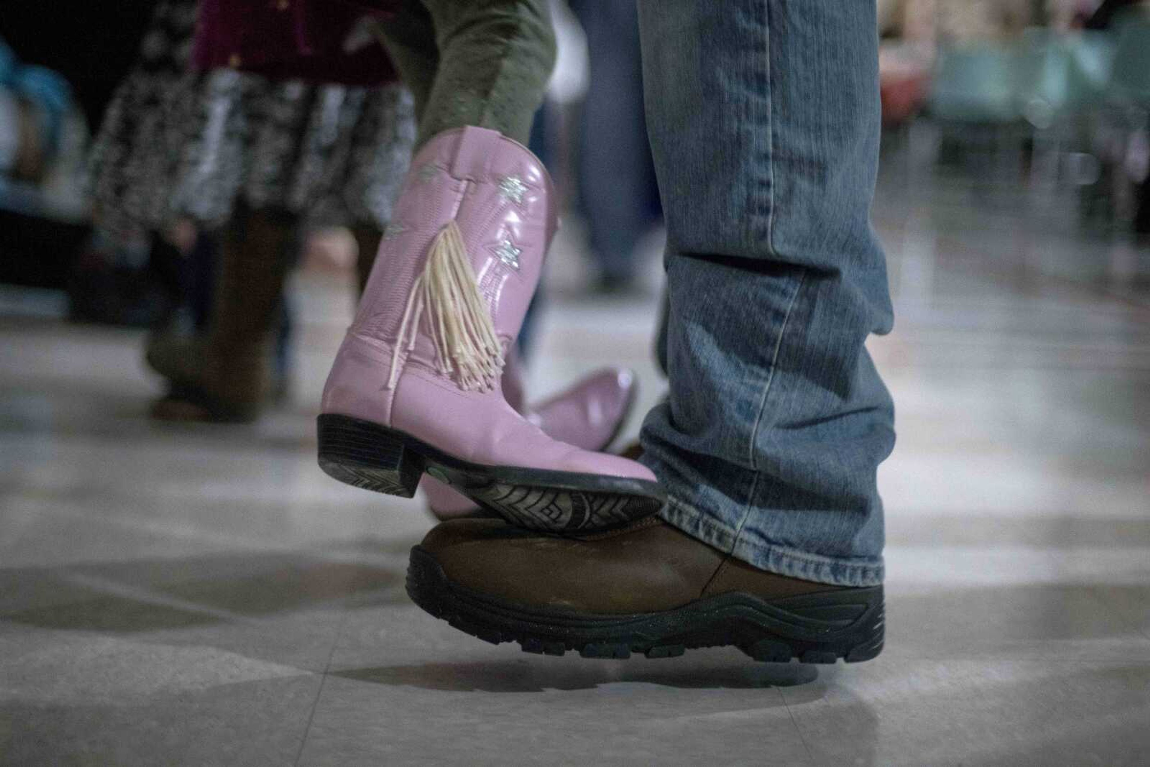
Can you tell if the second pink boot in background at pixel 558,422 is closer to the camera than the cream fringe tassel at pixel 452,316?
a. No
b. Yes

a.

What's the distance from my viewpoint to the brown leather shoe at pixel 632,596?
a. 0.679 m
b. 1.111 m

b.

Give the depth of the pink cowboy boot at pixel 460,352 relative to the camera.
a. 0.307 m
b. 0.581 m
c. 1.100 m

c.

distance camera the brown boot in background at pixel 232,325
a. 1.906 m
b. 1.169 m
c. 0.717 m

a.

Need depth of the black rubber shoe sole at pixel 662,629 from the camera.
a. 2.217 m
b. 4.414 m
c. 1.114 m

c.

